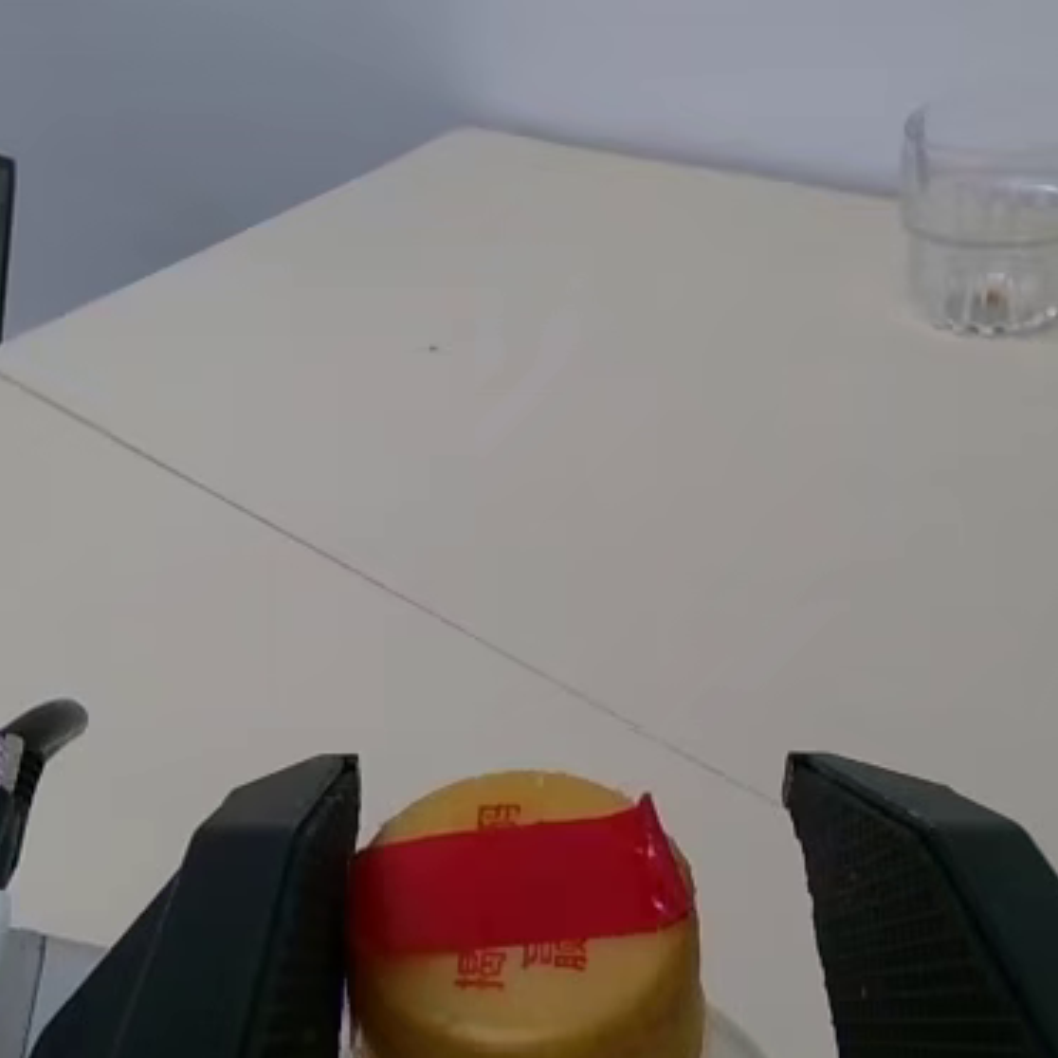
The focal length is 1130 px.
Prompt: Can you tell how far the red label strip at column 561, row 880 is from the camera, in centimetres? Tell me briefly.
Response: Estimated at 8.9 cm.

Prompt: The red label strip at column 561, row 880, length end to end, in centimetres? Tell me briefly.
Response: Best guess, 2.6 cm.

